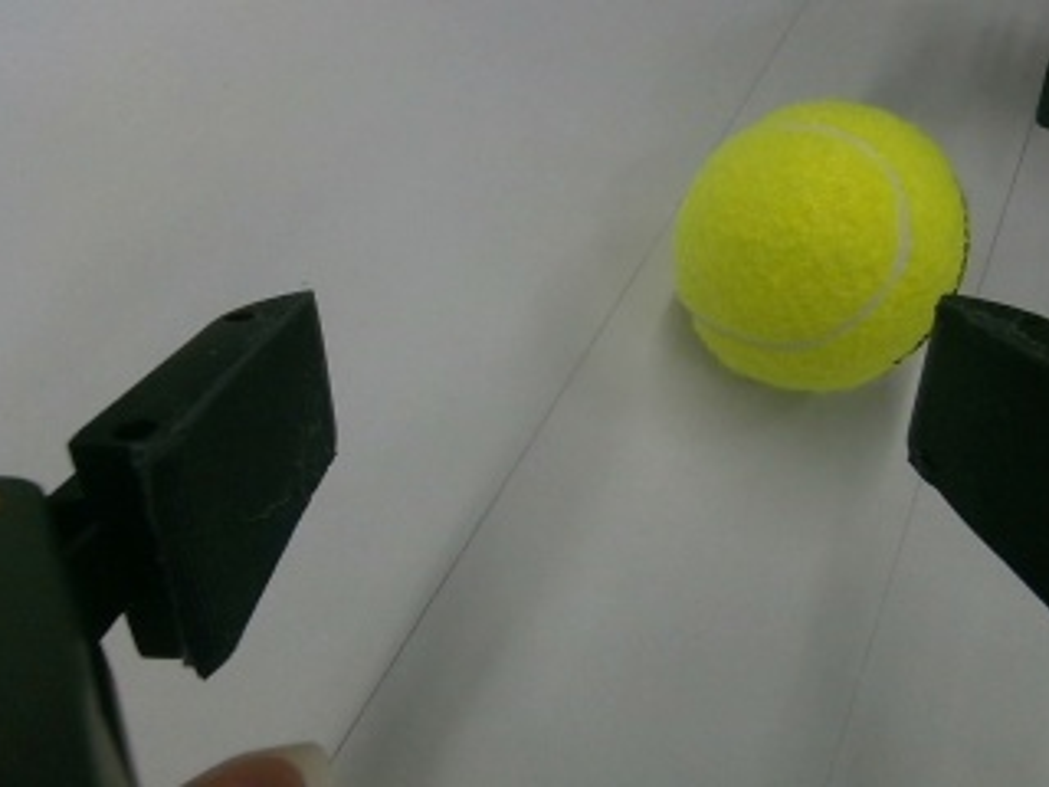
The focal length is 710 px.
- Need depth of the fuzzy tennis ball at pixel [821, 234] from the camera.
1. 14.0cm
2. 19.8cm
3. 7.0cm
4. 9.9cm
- 1
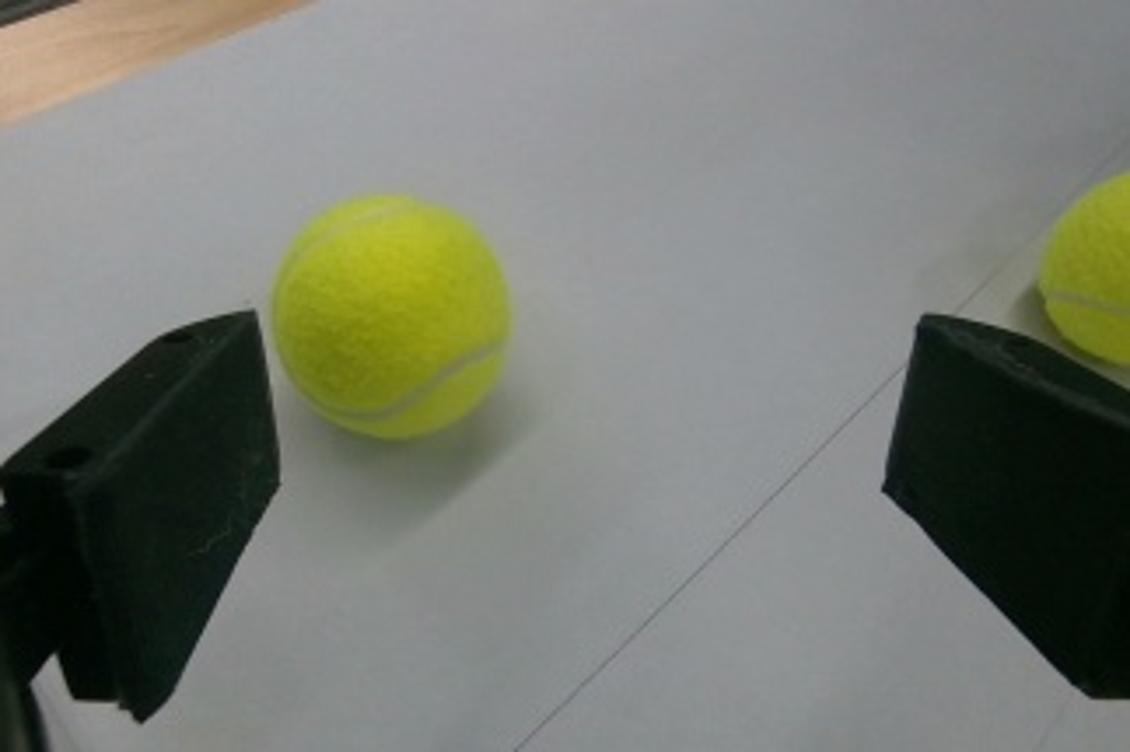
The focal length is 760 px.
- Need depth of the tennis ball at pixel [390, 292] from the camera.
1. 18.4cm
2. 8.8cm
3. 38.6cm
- 1
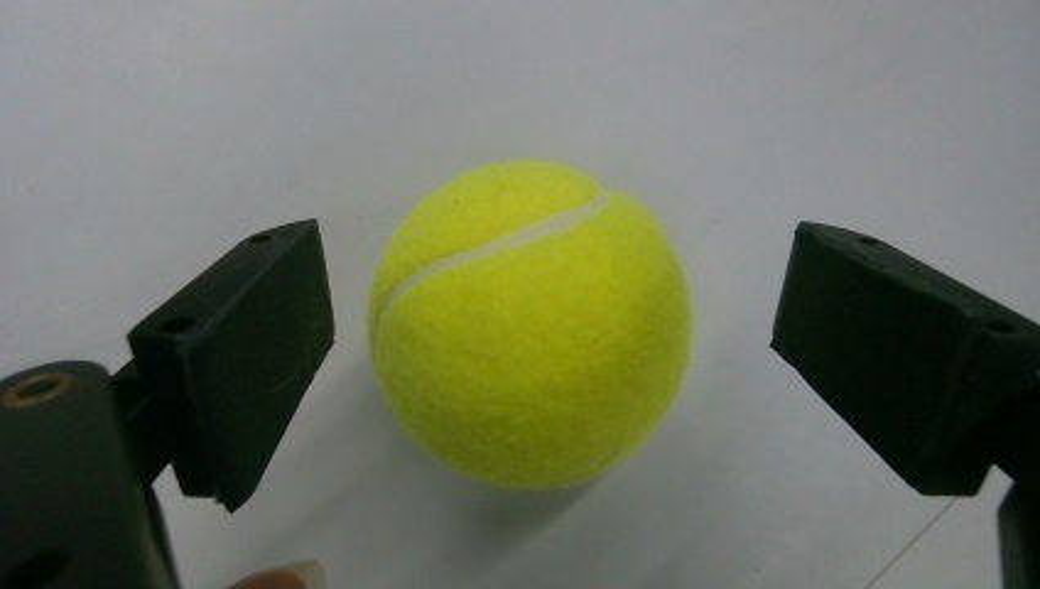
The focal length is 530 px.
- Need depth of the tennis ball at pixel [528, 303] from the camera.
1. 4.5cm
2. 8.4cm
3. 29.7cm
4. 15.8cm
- 2
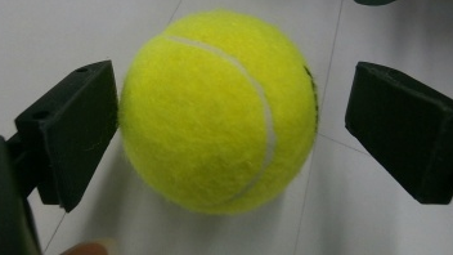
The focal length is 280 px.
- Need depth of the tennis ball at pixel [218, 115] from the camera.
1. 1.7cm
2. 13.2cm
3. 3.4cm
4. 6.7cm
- 4
